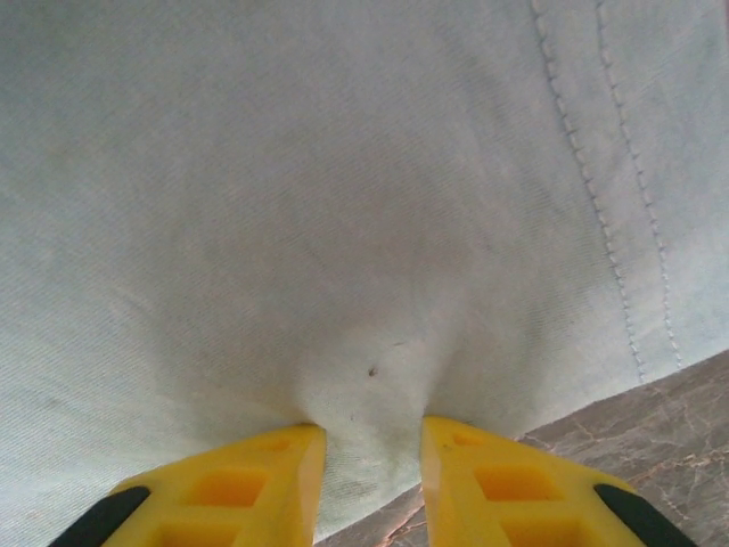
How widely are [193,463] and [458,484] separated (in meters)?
0.04

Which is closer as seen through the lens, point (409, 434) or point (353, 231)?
point (353, 231)

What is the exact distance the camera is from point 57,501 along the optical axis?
88mm

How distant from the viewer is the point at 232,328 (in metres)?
0.07

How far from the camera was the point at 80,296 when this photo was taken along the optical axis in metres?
0.07

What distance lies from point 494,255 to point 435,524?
0.05 m

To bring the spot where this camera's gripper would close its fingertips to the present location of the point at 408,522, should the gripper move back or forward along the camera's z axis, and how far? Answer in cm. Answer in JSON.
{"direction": "forward", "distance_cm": 2.3}

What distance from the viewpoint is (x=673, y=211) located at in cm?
7.3

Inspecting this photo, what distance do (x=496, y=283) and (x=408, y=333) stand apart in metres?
0.02

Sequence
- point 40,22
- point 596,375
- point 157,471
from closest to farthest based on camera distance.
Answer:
point 40,22 < point 157,471 < point 596,375

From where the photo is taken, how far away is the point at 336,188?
0.06m

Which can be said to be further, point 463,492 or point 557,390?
point 557,390

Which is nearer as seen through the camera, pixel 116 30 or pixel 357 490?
pixel 116 30

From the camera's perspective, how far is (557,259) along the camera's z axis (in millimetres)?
74

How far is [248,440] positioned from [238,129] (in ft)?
0.17

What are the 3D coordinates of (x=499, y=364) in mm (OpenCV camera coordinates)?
(25, 18, 84)

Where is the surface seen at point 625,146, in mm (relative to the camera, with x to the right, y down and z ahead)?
(38, -18, 66)

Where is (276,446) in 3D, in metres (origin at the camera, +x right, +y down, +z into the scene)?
(-0.016, 0.030, 0.076)

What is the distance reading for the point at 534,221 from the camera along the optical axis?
2.76 inches

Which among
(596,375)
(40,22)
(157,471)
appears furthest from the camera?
(596,375)

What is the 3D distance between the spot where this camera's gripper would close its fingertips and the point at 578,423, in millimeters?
49

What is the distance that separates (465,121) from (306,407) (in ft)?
0.18

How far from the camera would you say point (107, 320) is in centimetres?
6.8

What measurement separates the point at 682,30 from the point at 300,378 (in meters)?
0.08

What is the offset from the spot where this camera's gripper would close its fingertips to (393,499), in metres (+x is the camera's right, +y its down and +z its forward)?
(0.005, 0.018, 0.009)

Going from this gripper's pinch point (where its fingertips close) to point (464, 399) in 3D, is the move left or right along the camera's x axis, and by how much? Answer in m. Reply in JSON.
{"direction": "right", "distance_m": 0.018}

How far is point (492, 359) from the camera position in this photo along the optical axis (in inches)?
3.28
